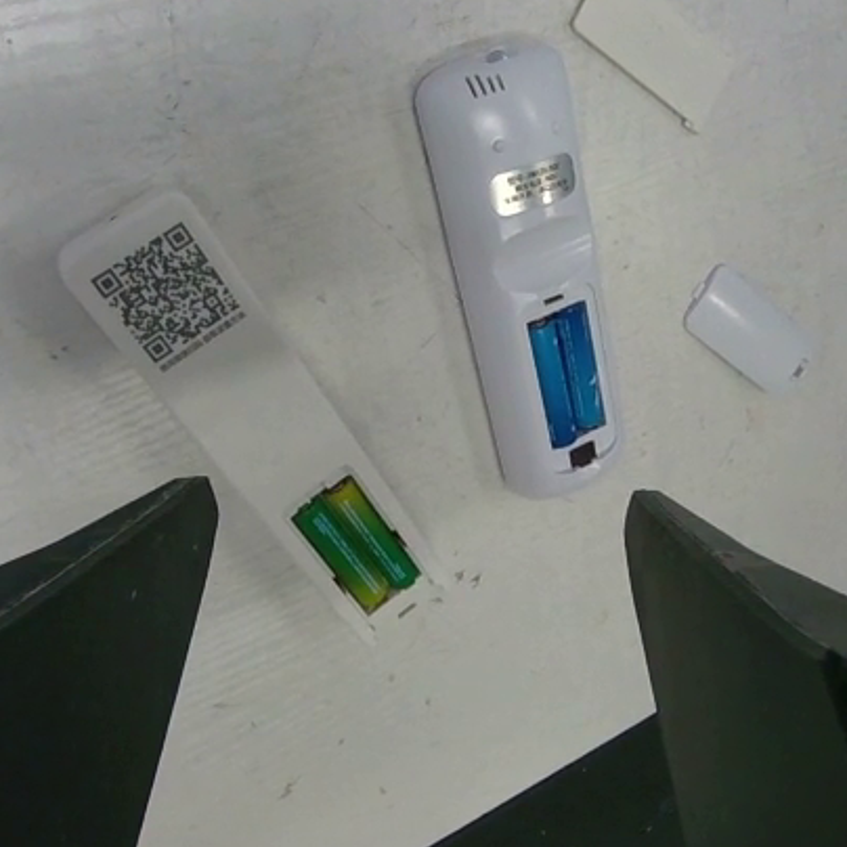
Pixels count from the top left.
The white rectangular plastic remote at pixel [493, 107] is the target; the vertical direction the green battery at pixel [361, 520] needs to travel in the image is up.
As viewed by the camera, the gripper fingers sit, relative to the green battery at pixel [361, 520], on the right.
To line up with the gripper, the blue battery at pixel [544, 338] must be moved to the left in this image.
